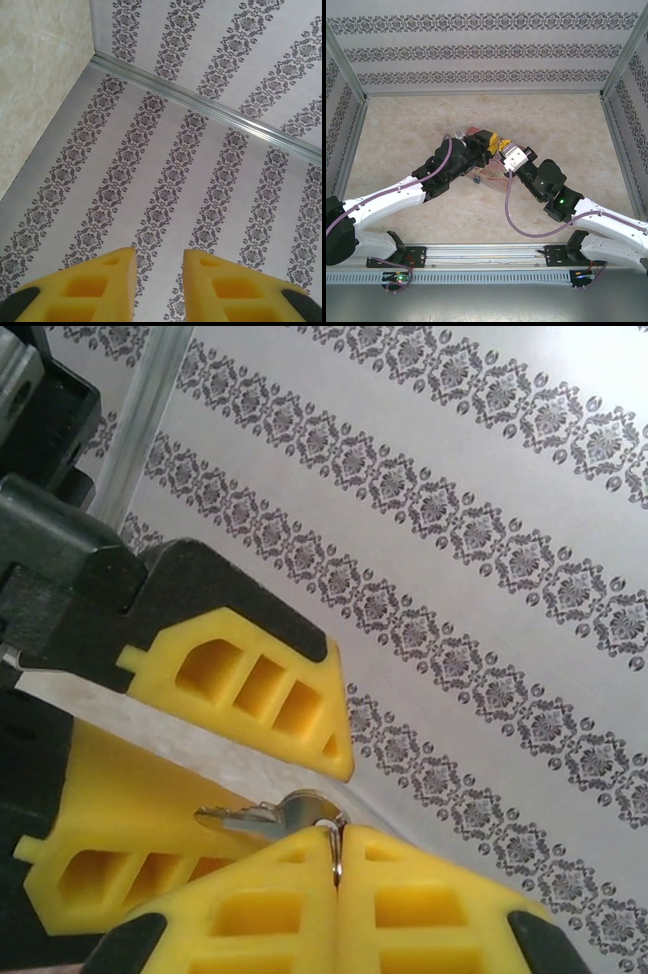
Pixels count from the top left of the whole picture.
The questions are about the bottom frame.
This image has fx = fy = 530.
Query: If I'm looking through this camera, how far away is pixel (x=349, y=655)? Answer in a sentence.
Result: Relative to the camera, pixel (x=349, y=655) sits at a depth of 677 millimeters.
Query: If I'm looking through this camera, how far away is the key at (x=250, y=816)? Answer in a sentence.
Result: Relative to the camera, the key at (x=250, y=816) sits at a depth of 113 millimeters.
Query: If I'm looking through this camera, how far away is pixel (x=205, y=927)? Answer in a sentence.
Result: Relative to the camera, pixel (x=205, y=927) sits at a depth of 63 millimeters.
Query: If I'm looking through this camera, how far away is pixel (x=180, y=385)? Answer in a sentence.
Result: Relative to the camera, pixel (x=180, y=385) sits at a depth of 769 millimeters.
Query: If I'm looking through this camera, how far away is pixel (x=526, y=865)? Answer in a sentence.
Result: Relative to the camera, pixel (x=526, y=865) sits at a depth of 590 millimeters.
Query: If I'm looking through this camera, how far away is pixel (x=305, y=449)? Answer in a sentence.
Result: Relative to the camera, pixel (x=305, y=449) sits at a depth of 687 millimeters.
